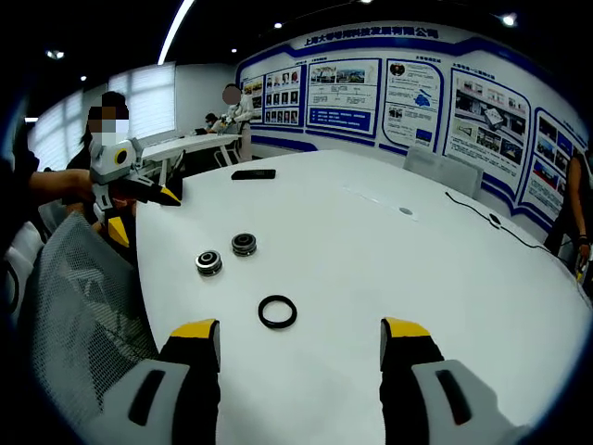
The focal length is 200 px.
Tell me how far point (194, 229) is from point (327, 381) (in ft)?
1.20

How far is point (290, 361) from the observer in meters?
0.17

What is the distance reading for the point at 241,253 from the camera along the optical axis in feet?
1.01

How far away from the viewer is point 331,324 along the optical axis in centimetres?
21.5

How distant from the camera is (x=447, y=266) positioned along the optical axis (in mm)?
301

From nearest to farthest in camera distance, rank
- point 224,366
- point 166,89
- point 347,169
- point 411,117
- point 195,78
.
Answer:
point 224,366
point 347,169
point 411,117
point 166,89
point 195,78

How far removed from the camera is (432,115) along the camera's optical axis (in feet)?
4.68

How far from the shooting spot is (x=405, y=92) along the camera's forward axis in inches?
59.38

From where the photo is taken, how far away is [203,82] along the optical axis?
114.37 inches

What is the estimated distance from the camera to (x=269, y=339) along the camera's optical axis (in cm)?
19.4

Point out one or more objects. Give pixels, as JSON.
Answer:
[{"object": "loose black rubber ring", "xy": [277, 311]}]

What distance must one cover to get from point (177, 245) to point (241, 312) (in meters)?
0.20

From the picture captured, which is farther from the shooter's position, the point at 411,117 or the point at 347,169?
the point at 411,117

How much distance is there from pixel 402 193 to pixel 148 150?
8.318ft

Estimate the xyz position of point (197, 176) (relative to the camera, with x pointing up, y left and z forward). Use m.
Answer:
(0.211, 0.404, 0.679)

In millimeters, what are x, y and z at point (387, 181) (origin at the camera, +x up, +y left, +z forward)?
(198, -355, 725)

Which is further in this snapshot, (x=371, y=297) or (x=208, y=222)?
(x=208, y=222)

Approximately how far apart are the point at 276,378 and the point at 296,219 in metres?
0.32
